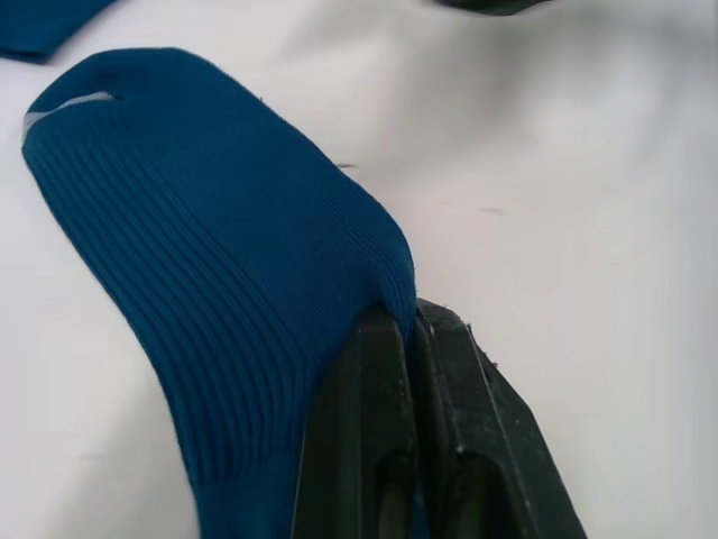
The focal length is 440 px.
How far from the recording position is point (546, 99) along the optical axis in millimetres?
203

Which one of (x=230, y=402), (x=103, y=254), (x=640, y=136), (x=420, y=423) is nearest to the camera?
(x=420, y=423)

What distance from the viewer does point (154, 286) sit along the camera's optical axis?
109 millimetres

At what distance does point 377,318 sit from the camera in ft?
0.254

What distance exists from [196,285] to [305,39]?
156 millimetres

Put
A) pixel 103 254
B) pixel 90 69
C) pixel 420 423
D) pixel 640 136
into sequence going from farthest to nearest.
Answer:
pixel 640 136, pixel 90 69, pixel 103 254, pixel 420 423

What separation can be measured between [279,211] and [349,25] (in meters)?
0.150

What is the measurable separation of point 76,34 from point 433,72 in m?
0.163

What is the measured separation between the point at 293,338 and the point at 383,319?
2.6 centimetres

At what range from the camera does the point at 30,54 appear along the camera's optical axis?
186 mm

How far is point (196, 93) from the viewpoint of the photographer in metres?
0.144

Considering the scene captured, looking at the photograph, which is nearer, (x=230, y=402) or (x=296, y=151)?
(x=230, y=402)

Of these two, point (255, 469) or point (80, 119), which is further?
point (80, 119)

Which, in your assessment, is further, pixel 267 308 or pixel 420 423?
pixel 267 308

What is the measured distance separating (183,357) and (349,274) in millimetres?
41

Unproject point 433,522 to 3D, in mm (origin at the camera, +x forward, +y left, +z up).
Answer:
(61, -11, -35)

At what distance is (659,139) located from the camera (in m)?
0.196

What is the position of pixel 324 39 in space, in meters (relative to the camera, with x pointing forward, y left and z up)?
(0.214, 0.016, 0.110)

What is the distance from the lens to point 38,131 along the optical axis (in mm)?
141

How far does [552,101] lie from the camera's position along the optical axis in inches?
8.00

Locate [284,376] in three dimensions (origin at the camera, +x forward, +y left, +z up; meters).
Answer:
(0.090, 0.015, -0.022)

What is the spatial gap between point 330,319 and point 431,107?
0.132 metres

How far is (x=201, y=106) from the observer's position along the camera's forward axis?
0.141 metres
